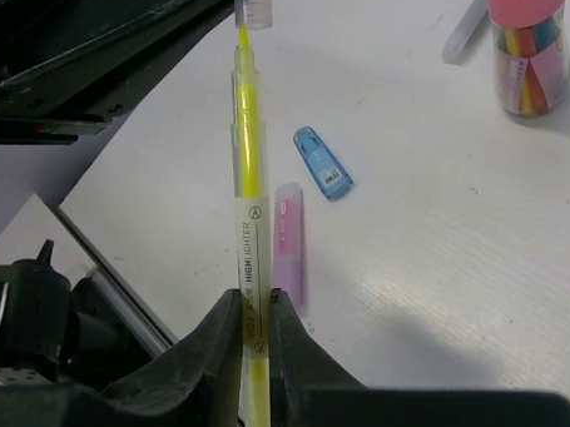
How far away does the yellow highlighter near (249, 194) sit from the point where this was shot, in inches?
5.5

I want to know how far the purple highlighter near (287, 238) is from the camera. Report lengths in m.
0.407

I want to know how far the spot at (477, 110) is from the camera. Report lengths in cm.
39.6

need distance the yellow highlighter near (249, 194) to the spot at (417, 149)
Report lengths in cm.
29.5

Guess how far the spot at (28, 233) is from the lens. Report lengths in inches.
23.8

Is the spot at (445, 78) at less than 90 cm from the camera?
Yes

